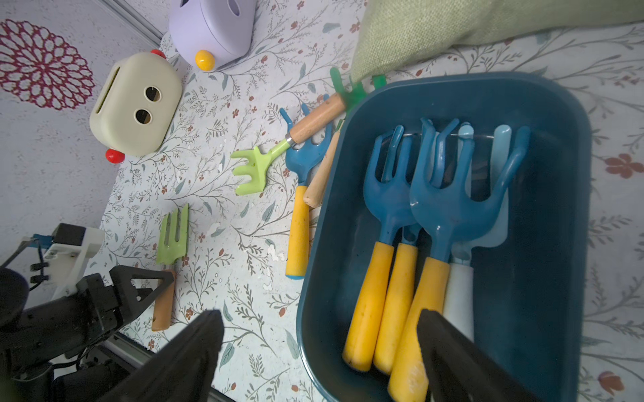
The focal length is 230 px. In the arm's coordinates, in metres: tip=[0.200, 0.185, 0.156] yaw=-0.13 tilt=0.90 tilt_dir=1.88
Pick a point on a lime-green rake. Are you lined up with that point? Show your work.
Lime-green rake: pixel (173, 247)
Going straight down, the gripper lands at: (387, 301)
Error right in the picture: about -0.353 m
Error up in the picture: about 0.063 m
Picture right, in the arm's axes = (cos(yaw), sin(yaw)) = (cos(-0.13), sin(-0.13)) = (0.992, -0.130)
Picture up, in the arm's axes = (-sin(yaw), cos(yaw)) = (0.130, 0.992)
Move = error right * picture right + error up * picture up = -0.353 * (0.992, -0.130) + 0.063 * (0.130, 0.992) = (-0.342, 0.108) m
Target = tip + move = (0.200, 0.185) + (-0.342, 0.108) = (-0.142, 0.293) m
Distance to move = sqrt((-0.342)^2 + 0.108^2) = 0.359 m
Lined up (within 0.02 m)? 0.359 >= 0.02, so no
